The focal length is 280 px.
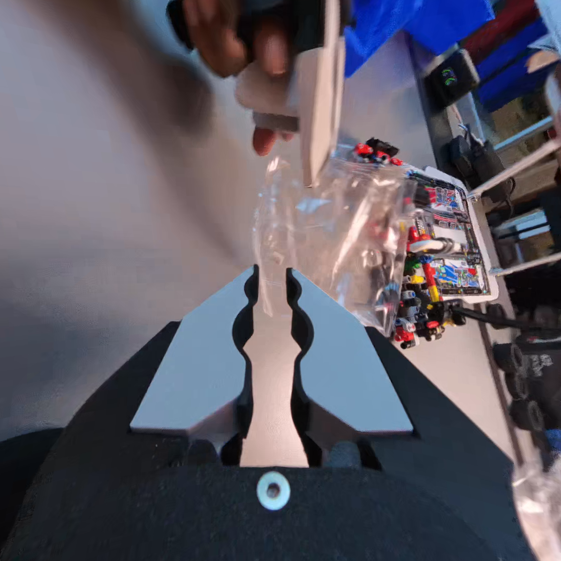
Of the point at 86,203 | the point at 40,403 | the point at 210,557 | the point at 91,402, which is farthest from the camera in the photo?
the point at 86,203

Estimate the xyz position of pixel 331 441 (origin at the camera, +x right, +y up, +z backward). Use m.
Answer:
(0.013, -0.041, -0.068)

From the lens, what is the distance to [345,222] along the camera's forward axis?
166mm

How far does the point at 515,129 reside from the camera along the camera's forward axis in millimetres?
4616

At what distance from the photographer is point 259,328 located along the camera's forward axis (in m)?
0.200

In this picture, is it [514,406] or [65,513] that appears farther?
[514,406]

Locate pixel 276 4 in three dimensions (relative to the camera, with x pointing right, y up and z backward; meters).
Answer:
(-0.002, 0.136, -0.147)

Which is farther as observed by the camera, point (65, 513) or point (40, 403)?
point (40, 403)

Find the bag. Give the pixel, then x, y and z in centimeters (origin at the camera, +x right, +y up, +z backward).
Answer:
(338, 238), at (3.4, 2.4, -16.7)

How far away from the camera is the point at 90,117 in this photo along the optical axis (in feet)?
0.563

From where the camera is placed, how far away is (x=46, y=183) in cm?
14.9

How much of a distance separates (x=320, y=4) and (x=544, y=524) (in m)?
0.525

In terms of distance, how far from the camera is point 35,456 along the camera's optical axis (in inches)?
4.08

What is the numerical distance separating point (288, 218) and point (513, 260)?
244.4 cm

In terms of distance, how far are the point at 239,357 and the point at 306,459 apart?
0.155 meters

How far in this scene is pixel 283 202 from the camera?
17.6 centimetres

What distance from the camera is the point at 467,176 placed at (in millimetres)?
560

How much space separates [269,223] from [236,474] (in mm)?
146
